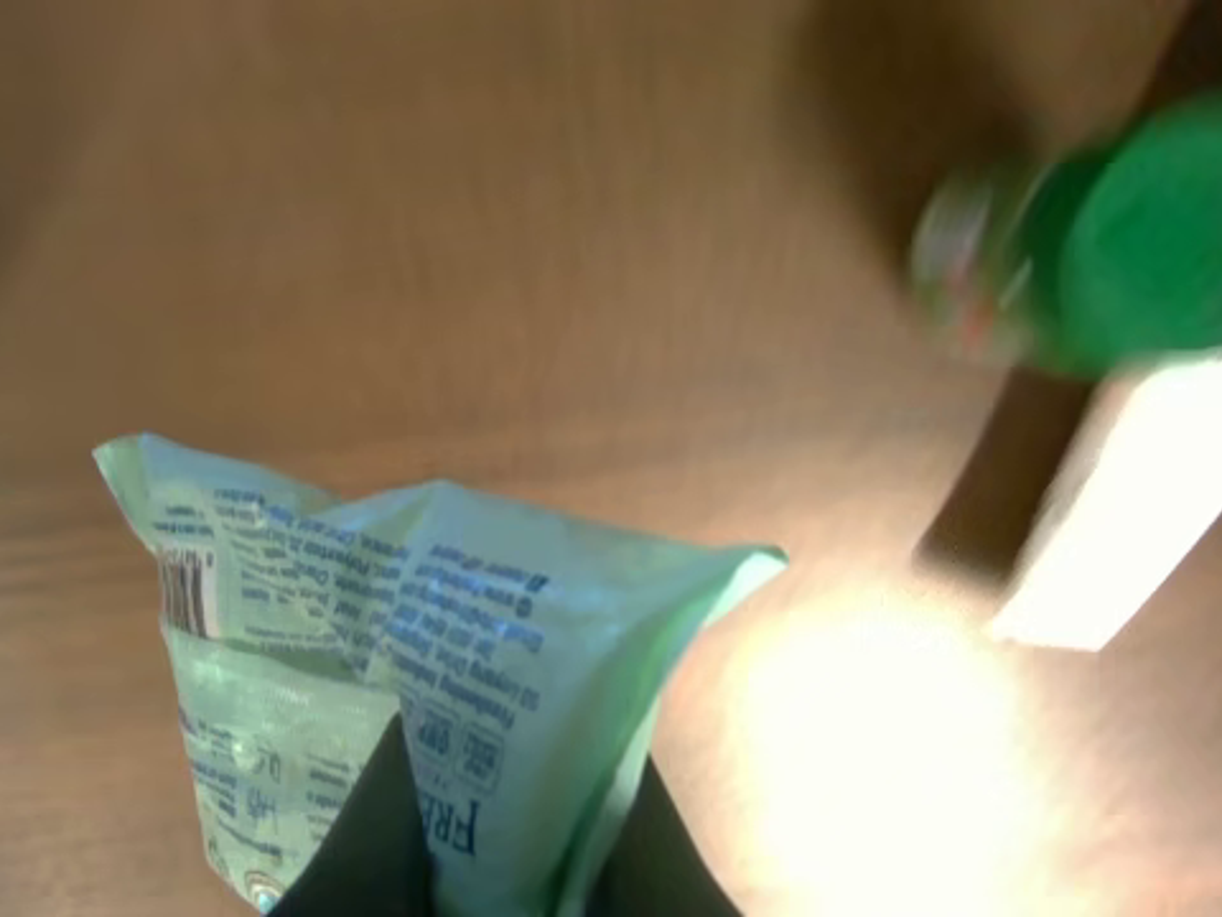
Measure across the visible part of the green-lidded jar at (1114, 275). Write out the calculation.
Physical size ≈ 6.0 cm
Edges: (1075, 153), (1143, 361)
Size in the image = sqrt((1143 - 1075)^2 + (361 - 153)^2) = 219 px
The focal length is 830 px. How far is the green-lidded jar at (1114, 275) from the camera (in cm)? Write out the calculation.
Depth = focal length * physical size / size in the image = 830 * 6.0 / 219 = 22.7 cm
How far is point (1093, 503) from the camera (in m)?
0.281
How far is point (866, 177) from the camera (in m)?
0.284
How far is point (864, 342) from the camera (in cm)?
29.6
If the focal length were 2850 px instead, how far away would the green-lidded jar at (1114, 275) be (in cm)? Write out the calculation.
Depth = focal length * physical size / size in the image = 2850 * 6.0 / 219 = 78.1 cm
